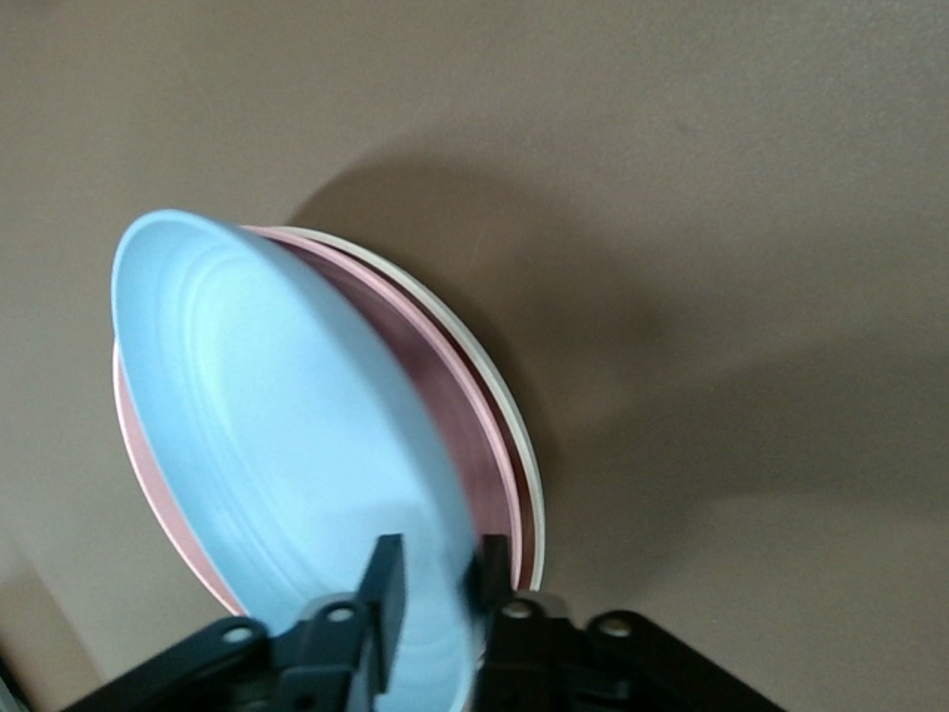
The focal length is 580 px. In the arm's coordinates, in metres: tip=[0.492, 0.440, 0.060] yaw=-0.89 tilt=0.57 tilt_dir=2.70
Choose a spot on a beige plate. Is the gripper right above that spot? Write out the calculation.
Beige plate: pixel (512, 430)
Going straight down, the gripper lands at: (489, 513)
Error right in the image ≈ 0.004 m
Error up in the image ≈ 0.027 m
Image right, in the arm's axes = (cos(yaw), sin(yaw)) = (cos(-0.89), sin(-0.89)) = (0.629, -0.777)
Image up, in the arm's axes = (-sin(yaw), cos(yaw)) = (0.777, 0.629)
Move = error right × image right + error up × image up = 0.004 × (0.629, -0.777) + 0.027 × (0.777, 0.629) = (0.023, 0.014) m
Target = tip + move = (0.492, 0.440) + (0.023, 0.014) = (0.515, 0.454) m
Length of the move = √(0.023² + 0.014²) = 0.027 m
Lined up (within 0.02 m)? 0.027 ≥ 0.02, so no
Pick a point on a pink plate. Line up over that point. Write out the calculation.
Pink plate: pixel (452, 408)
Going straight down, the gripper lands at: (489, 513)
Error right in the image ≈ -0.016 m
Error up in the image ≈ 0.032 m
Image right, in the arm's axes = (cos(yaw), sin(yaw)) = (cos(-0.89), sin(-0.89)) = (0.629, -0.777)
Image up, in the arm's axes = (-sin(yaw), cos(yaw)) = (0.777, 0.629)
Move = error right × image right + error up × image up = -0.016 × (0.629, -0.777) + 0.032 × (0.777, 0.629) = (0.015, 0.033) m
Target = tip + move = (0.492, 0.440) + (0.015, 0.033) = (0.507, 0.473) m
Length of the move = √(0.015² + 0.033²) = 0.036 m
Lined up before the move (within 0.02 m)? 0.036 ≥ 0.02, so no
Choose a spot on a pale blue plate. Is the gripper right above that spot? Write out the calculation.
Pale blue plate: pixel (283, 430)
Going straight down, the gripper lands at: (489, 513)
Error right in the image ≈ -0.086 m
Error up in the image ≈ 0.012 m
Image right, in the arm's axes = (cos(yaw), sin(yaw)) = (cos(-0.89), sin(-0.89)) = (0.629, -0.777)
Image up, in the arm's axes = (-sin(yaw), cos(yaw)) = (0.777, 0.629)
Move = error right × image right + error up × image up = -0.086 × (0.629, -0.777) + 0.012 × (0.777, 0.629) = (-0.045, 0.074) m
Target = tip + move = (0.492, 0.440) + (-0.045, 0.074) = (0.447, 0.514) m
Length of the move = √((-0.045)² + 0.074²) = 0.087 m
Lined up (within 0.02 m)? 0.087 ≥ 0.02, so no
